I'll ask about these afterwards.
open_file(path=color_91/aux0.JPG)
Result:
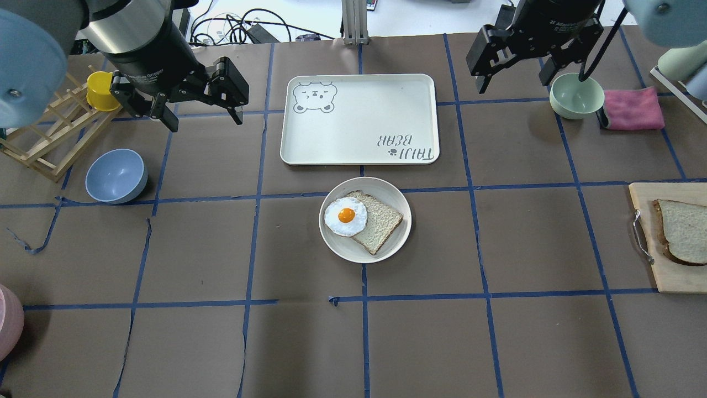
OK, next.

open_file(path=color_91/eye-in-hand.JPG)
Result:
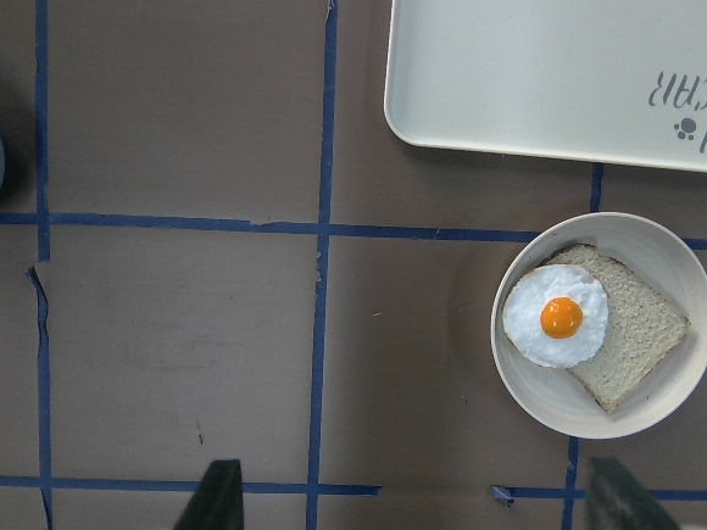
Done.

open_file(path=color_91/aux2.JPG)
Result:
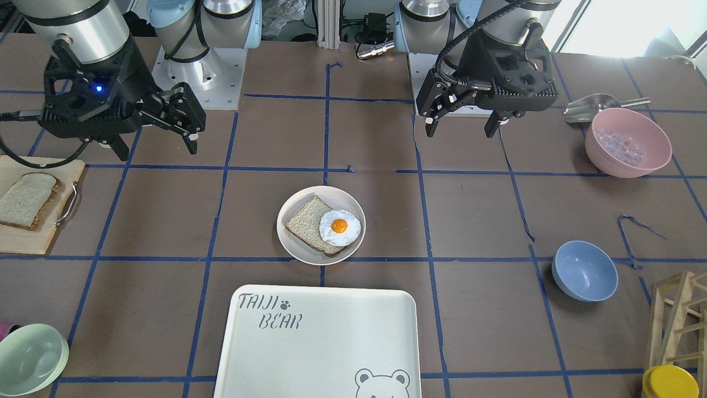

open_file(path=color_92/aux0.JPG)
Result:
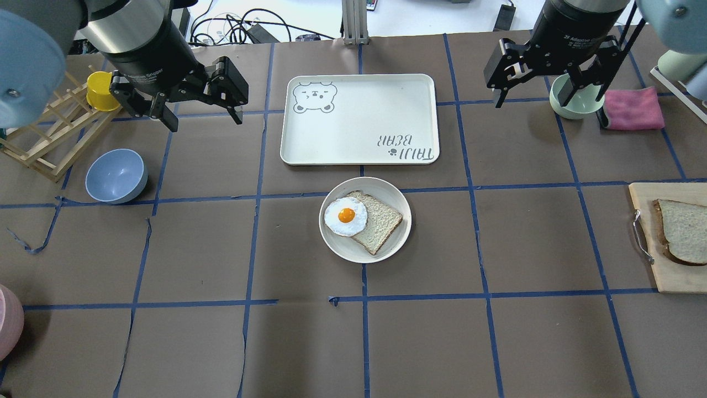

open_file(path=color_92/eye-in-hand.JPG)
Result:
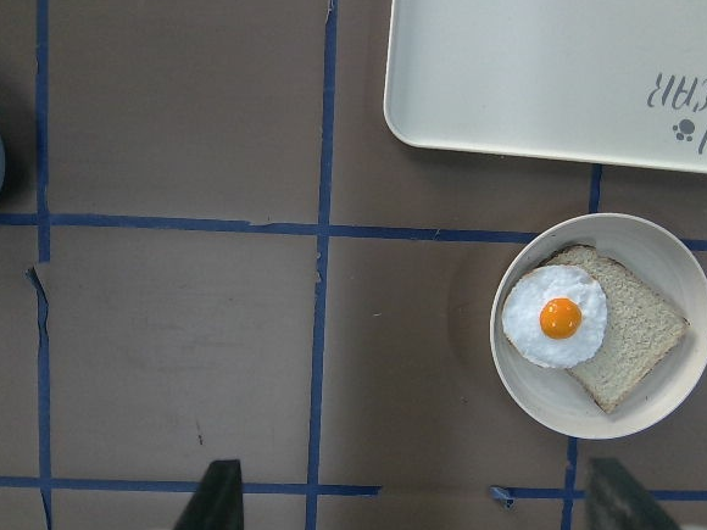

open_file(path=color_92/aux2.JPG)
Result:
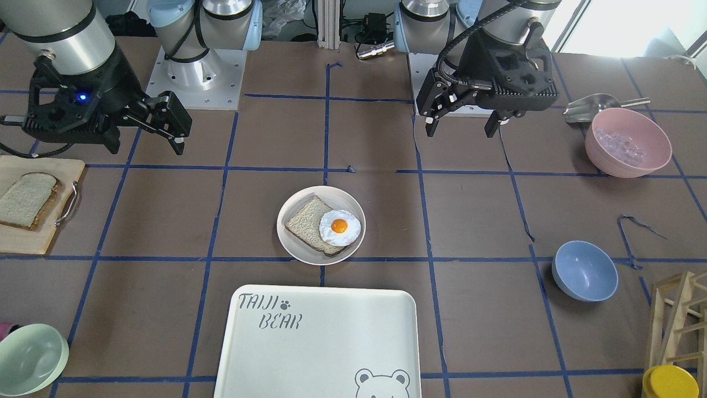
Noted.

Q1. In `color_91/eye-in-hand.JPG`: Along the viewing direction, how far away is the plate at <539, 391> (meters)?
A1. Approximately 0.503 m.

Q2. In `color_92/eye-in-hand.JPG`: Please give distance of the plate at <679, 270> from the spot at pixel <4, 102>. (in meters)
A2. Looks like 0.602 m.

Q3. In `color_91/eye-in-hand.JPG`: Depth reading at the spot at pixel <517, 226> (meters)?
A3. The spot at pixel <517, 226> sits about 0.500 m away.

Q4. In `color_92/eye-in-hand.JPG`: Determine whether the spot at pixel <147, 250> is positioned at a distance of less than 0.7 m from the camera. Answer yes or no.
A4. Yes

